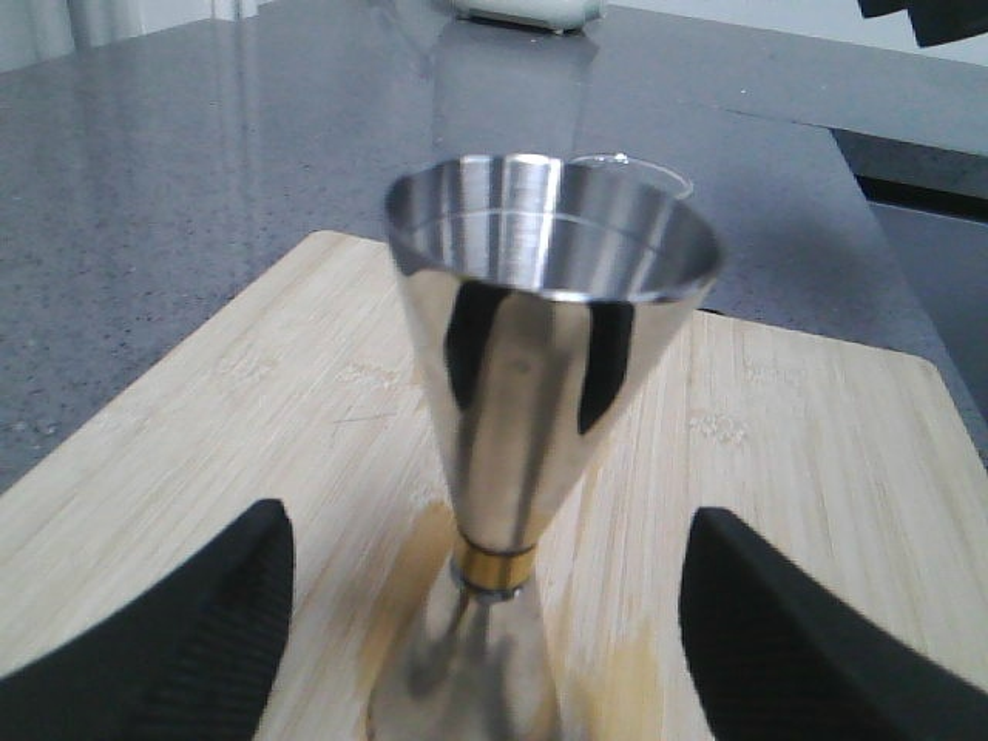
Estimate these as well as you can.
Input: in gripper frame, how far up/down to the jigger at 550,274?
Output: 1.5 in up.
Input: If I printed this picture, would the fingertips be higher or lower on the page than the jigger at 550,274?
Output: Lower.
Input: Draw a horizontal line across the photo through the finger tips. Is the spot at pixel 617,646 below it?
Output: Yes.
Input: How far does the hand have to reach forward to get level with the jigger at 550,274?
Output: Approximately 0.8 in.
